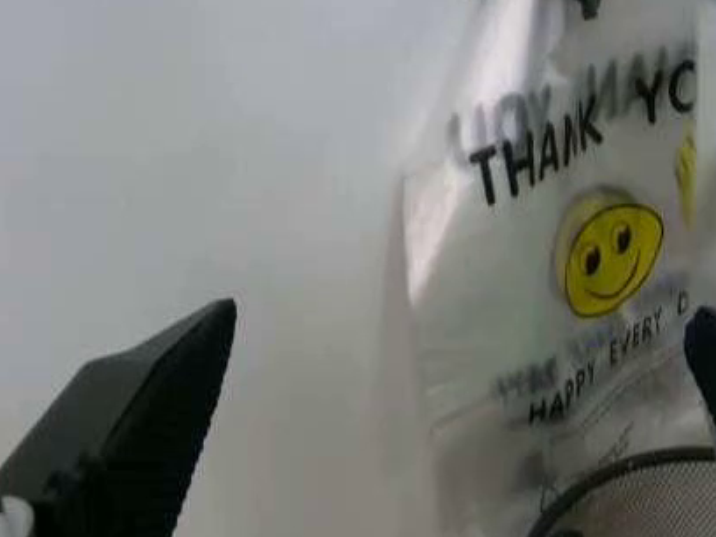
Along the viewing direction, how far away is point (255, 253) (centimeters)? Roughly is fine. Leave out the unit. 42
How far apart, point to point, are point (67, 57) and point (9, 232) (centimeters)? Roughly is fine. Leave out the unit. 9
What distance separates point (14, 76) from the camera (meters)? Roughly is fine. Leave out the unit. 0.38
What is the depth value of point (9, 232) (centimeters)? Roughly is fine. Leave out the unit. 39
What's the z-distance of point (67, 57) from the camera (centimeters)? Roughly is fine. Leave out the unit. 38
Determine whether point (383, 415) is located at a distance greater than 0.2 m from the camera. Yes.
